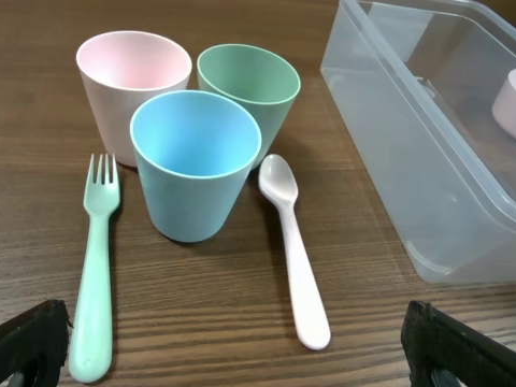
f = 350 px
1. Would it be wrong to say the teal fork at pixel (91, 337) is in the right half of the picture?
yes
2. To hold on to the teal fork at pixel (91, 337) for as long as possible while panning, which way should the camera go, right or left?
left
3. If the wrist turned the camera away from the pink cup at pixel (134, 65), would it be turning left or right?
right
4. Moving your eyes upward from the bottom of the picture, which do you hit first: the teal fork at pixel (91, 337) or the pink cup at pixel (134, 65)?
the teal fork
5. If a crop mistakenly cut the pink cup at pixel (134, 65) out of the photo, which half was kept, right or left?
right
